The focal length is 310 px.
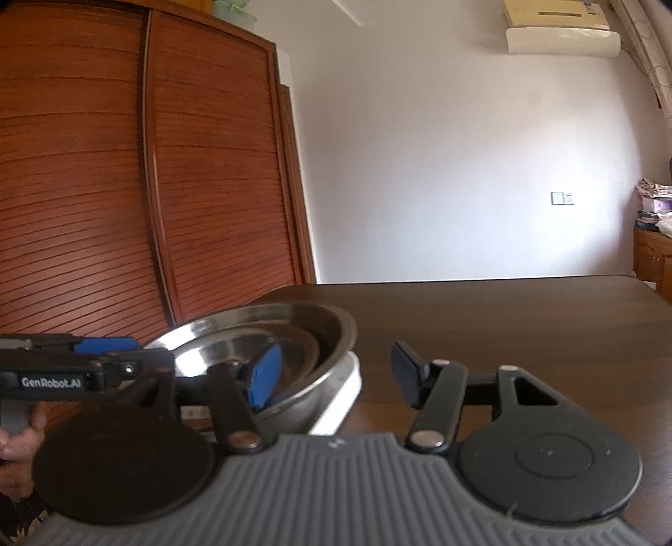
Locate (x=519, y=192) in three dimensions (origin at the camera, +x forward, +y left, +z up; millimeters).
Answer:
(1711, -1129, 556)

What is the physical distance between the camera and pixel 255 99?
1.225 metres

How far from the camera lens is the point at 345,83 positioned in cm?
211.0

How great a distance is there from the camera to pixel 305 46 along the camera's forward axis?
2.173 metres

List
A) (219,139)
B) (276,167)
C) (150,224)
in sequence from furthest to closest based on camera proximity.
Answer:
(276,167)
(219,139)
(150,224)

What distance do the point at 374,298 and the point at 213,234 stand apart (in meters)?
0.815

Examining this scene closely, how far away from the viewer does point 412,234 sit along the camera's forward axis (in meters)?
2.182

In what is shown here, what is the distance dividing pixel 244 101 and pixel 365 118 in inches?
47.57

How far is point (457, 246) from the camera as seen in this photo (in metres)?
2.033

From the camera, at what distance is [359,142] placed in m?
2.201

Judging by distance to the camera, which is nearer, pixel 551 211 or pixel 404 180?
pixel 551 211

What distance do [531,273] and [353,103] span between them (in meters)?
1.777

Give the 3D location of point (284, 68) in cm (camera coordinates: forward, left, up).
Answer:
(223.9, 49.8, 183.0)

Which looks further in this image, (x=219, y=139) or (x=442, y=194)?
(x=442, y=194)

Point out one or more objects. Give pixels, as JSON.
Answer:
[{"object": "outer bowl", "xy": [332, 335]}]

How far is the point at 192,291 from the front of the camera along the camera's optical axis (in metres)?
0.973

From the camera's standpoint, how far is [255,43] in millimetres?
1130

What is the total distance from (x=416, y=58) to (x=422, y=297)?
2.138 metres
